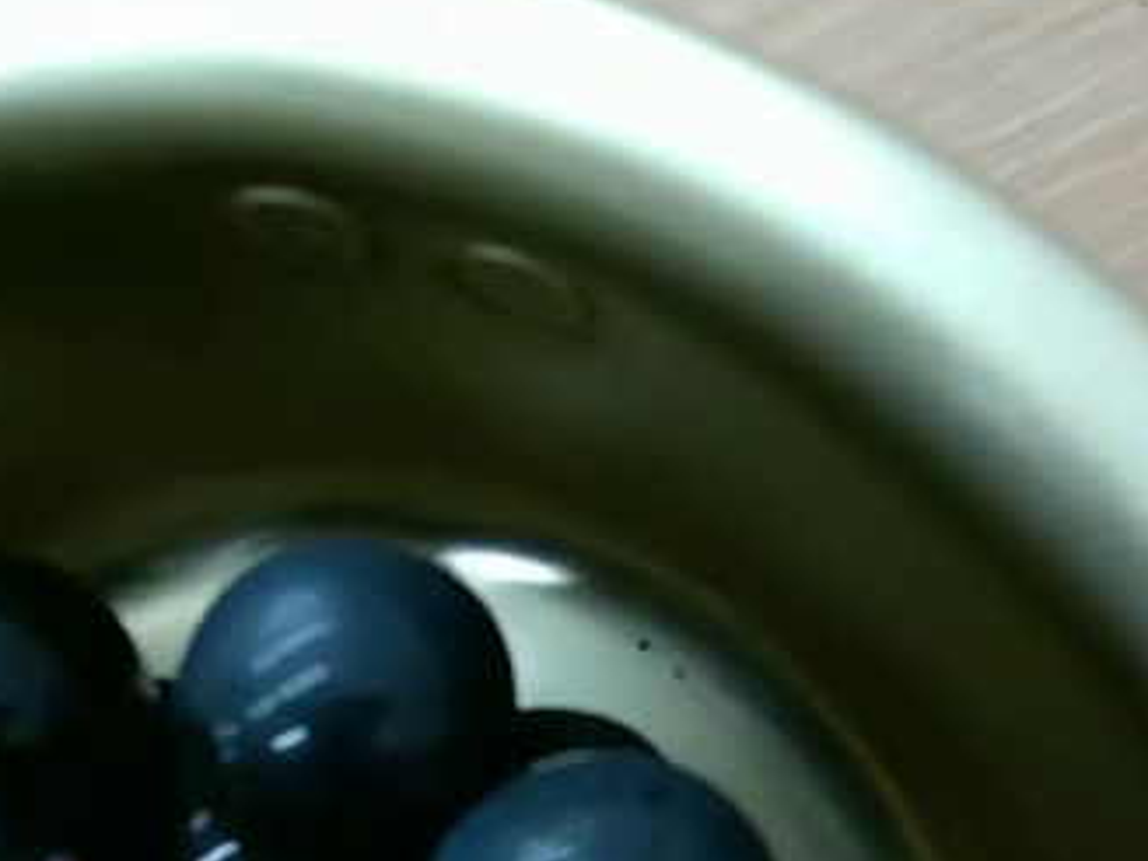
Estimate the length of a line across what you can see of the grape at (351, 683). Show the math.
Physical size ~ 2.2 cm
Opposite edges: (238, 841), (436, 565)
Size in the image = sqrt((436 - 238)**2 + (841 - 565)**2) = 340 px
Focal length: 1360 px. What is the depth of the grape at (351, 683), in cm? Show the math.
Depth = focal length * physical size / size in the image = 1360 * 2.2 / 340 = 8.8 cm
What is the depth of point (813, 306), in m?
0.07
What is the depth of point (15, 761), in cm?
8.9
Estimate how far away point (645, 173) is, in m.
0.07
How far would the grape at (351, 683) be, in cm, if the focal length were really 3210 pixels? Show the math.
Depth = focal length * physical size / size in the image = 3210 * 2.2 / 340 = 20.8 cm
